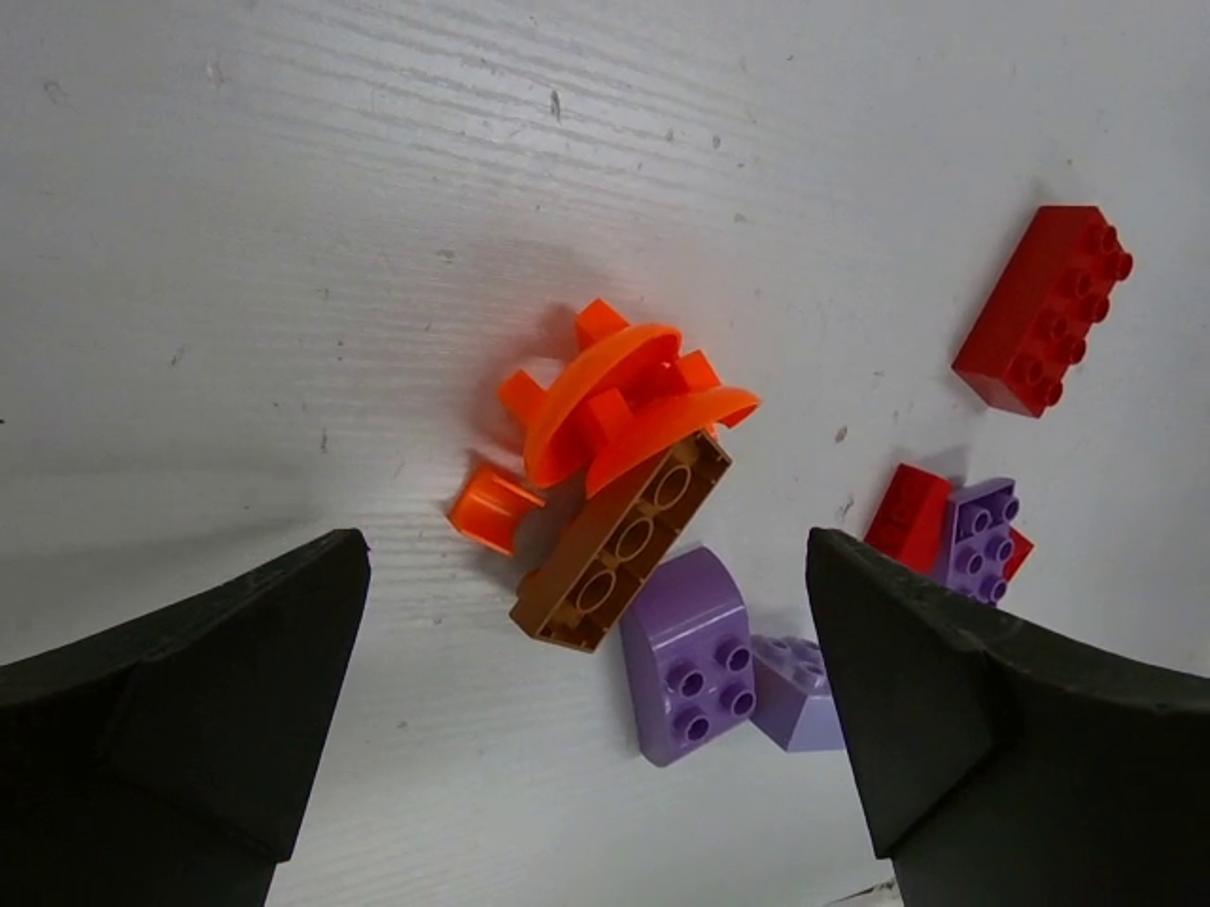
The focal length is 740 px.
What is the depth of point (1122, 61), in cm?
24.7
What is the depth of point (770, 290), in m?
0.202
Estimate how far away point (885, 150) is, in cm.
20.8
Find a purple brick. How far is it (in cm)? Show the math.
Pixel: (687, 641)
Endpoints: (673, 560), (704, 743)
Size in pixels = √((704 - 673)² + (743 - 560)²) = 186 px
True size ≈ 5.2 cm
Distance from the camera = focal length × true size / size in pixels = 740 × 5.2 / 186 = 20.7 cm
